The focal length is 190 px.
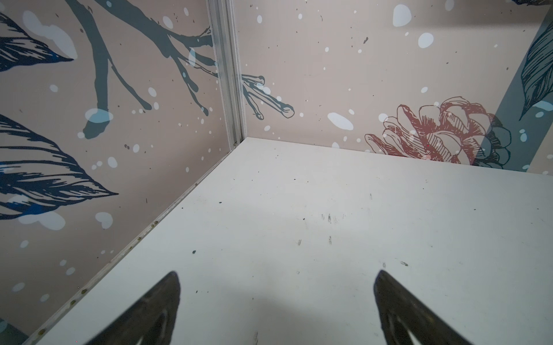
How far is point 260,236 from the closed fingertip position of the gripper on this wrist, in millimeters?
170

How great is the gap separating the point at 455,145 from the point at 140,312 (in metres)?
0.558

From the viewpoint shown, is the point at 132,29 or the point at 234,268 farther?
the point at 132,29

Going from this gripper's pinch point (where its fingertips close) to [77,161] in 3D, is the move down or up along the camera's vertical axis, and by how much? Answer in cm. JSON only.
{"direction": "up", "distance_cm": 5.8}

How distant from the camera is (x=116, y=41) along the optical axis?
25.8 centimetres

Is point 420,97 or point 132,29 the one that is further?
point 420,97

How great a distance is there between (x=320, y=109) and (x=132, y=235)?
441 millimetres

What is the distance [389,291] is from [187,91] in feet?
1.375

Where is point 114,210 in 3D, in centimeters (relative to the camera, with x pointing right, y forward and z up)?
(-23.6, 28.4, -5.8)

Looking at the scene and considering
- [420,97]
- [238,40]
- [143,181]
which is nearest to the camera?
[143,181]

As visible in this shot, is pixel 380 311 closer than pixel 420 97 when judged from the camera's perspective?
Yes

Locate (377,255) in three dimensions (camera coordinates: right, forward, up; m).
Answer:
(0.122, 0.232, -0.098)

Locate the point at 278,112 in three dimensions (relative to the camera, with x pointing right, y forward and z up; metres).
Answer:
(0.008, 0.501, 0.134)

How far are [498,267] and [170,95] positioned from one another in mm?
510

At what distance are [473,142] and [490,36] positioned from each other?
0.179m

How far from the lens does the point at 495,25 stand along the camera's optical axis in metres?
0.319

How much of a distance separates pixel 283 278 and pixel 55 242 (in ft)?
0.881

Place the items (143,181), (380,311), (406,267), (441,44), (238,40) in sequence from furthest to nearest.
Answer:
(238,40) → (441,44) → (143,181) → (406,267) → (380,311)

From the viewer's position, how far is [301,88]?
457 millimetres

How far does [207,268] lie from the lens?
226 millimetres

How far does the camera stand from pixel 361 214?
0.286m

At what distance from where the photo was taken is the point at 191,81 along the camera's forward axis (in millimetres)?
389

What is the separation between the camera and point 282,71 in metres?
0.453

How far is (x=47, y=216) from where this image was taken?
0.713 ft

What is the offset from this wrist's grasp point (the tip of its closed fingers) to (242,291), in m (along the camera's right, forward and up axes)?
(-0.033, 0.110, -0.070)

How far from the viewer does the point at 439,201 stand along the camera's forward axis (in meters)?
0.305

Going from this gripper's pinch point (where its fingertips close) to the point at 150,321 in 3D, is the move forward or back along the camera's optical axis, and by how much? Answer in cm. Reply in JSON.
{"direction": "back", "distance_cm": 2.0}
